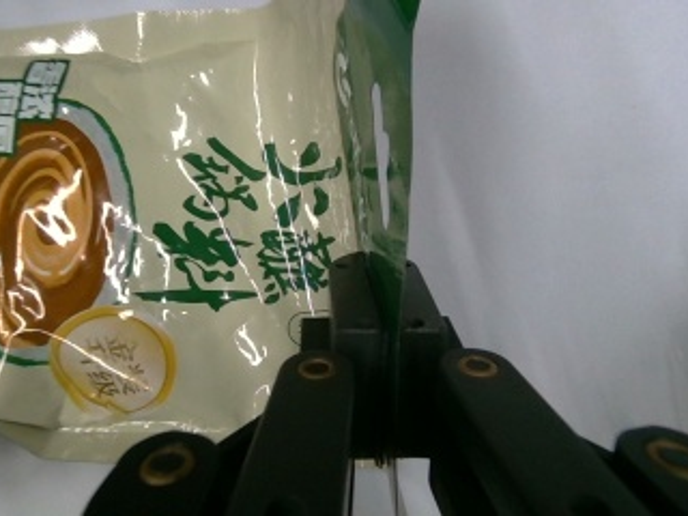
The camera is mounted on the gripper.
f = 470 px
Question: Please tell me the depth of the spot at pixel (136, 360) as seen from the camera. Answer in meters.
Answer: 0.11 meters

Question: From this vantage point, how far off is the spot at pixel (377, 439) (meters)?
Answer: 0.08 meters

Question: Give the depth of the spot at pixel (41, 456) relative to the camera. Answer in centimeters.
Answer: 11 centimeters

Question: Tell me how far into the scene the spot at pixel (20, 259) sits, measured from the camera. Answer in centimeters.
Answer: 11 centimeters

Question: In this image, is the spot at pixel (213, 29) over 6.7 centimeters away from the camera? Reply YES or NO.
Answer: YES

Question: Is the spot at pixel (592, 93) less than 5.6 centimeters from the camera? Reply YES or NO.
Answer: NO

